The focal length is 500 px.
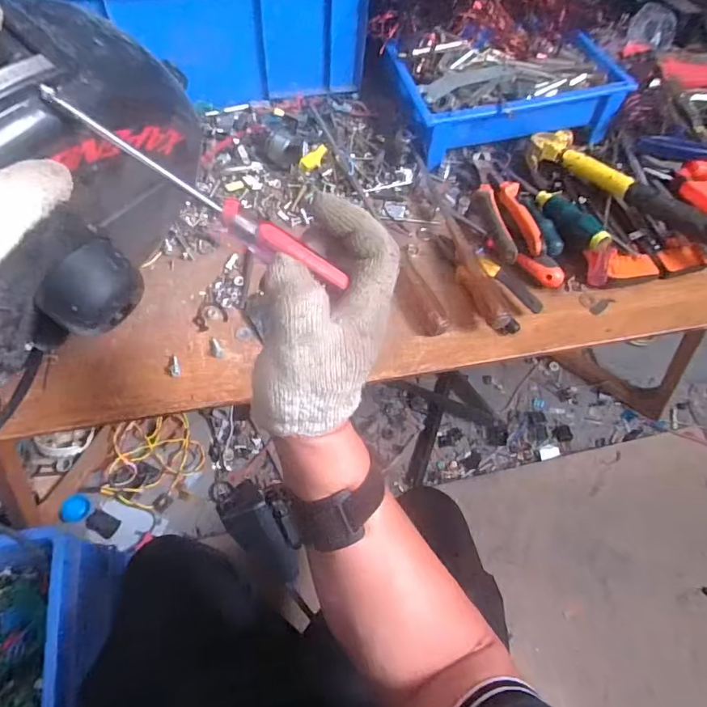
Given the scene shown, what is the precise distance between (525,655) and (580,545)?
27.9cm

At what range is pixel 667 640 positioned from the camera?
1.12 metres

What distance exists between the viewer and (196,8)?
0.61m

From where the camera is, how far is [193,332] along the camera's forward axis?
0.55 m

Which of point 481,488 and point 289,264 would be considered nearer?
point 289,264

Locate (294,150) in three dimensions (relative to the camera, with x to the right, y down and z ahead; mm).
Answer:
(-80, -273, 670)

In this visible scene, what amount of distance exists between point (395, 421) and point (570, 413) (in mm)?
540

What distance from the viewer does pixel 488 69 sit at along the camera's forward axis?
2.299 ft

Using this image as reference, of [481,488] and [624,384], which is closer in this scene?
[481,488]

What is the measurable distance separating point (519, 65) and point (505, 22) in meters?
0.06

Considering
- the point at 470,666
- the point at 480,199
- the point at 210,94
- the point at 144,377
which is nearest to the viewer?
the point at 470,666

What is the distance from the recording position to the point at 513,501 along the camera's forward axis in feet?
4.06

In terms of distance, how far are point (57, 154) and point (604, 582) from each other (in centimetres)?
133.6

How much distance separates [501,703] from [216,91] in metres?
0.77

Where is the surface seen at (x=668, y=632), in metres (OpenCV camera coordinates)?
(0.713, 0.632, 1.126)

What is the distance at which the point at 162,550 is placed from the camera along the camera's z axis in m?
0.63

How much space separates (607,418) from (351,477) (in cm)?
136.0

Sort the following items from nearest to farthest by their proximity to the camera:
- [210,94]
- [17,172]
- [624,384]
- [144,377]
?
1. [17,172]
2. [144,377]
3. [210,94]
4. [624,384]

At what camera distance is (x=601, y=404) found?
1.46 metres

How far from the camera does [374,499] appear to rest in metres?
0.32

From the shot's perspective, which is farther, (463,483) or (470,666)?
(463,483)

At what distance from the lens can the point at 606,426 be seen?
1434mm

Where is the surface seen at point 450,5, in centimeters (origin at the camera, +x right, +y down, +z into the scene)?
(13.5, -48.2, 68.9)
